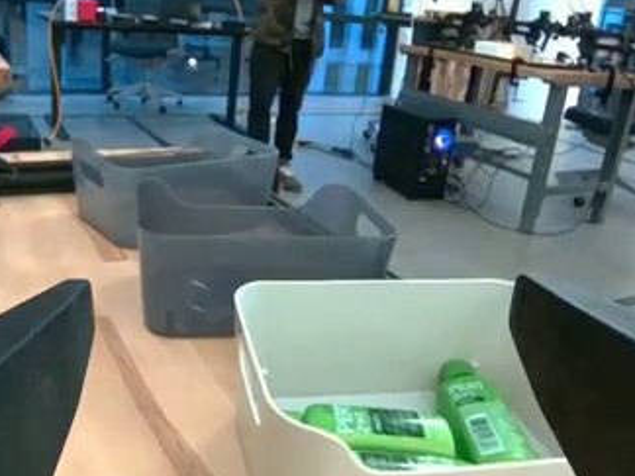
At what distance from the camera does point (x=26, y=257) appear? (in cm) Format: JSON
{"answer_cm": 54.8}

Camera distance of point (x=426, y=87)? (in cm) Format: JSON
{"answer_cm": 329.9}

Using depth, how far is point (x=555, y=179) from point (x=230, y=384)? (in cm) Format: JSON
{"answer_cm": 322.5}

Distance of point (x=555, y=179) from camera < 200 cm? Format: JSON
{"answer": false}

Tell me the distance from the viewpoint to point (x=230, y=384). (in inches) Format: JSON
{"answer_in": 16.5}

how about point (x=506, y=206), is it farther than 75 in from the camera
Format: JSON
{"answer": true}

